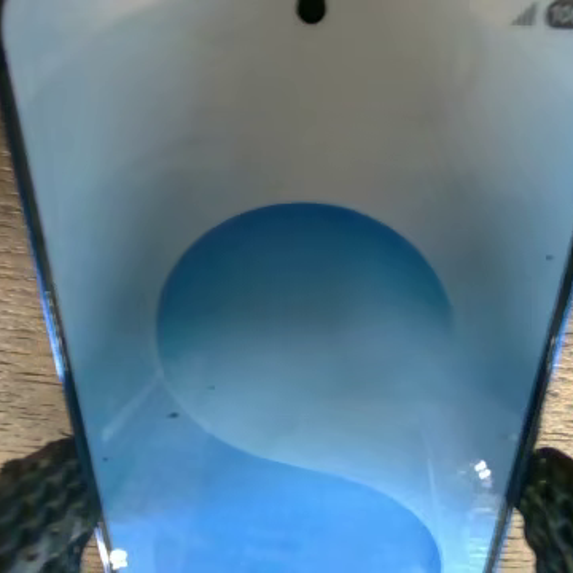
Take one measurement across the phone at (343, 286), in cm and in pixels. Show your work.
Physical size ~ 8.1 cm
Endpoints: (40, 286), (572, 286)
Apparent size = 572 - 40 = 532 px
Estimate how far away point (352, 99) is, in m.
0.067
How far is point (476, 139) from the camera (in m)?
0.069
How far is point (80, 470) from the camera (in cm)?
9.1
